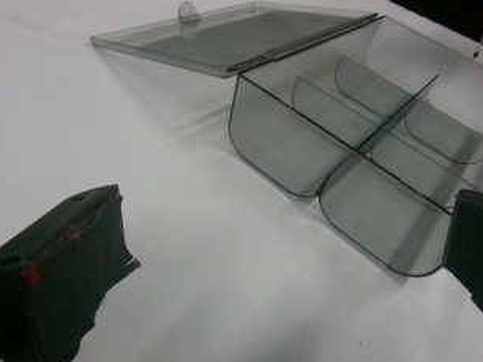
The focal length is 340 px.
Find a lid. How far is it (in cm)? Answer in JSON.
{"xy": [218, 43], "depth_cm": 27.2}
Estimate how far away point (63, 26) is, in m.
0.240
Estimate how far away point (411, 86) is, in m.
0.284
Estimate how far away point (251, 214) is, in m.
0.164
